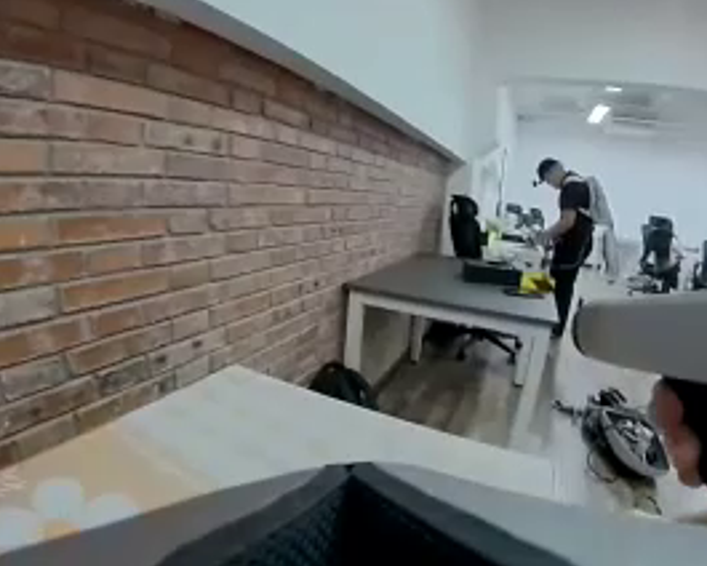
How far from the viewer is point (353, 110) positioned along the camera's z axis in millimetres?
1462

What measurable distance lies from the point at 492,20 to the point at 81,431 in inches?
142.16

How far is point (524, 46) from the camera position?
108.53 inches

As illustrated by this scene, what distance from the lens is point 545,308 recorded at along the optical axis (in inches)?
56.02

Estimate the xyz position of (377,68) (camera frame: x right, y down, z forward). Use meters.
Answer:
(0.086, -0.733, 1.273)

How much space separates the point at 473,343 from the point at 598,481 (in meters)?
1.643

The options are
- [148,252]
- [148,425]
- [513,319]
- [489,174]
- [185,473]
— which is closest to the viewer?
[185,473]

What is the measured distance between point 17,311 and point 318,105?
1036 millimetres

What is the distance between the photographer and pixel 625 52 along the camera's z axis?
244.0cm

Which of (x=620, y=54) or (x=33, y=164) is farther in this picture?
(x=620, y=54)

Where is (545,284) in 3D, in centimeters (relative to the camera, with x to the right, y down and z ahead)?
(86.6, 0.9, 173.0)

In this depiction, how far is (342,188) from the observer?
4.845 ft

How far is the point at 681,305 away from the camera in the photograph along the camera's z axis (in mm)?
117

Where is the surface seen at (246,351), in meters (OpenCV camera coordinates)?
(-0.299, 0.193, 1.103)

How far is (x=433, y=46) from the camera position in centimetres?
181.1

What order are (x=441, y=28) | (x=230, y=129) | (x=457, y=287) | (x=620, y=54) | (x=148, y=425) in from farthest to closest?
(x=620, y=54)
(x=441, y=28)
(x=457, y=287)
(x=230, y=129)
(x=148, y=425)

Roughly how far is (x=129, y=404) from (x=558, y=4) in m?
3.652

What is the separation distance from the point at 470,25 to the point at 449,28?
2.364 feet

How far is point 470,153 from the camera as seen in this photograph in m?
3.021

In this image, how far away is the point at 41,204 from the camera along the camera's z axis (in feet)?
1.752

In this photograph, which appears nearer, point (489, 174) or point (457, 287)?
point (457, 287)

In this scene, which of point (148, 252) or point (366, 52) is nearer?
point (148, 252)

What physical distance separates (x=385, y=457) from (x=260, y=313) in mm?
683
